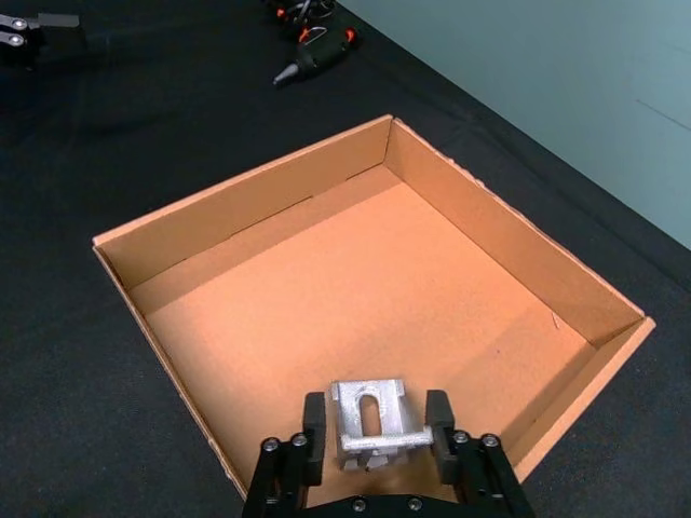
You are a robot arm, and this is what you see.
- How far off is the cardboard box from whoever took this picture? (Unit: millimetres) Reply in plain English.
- Depth: 269 mm.
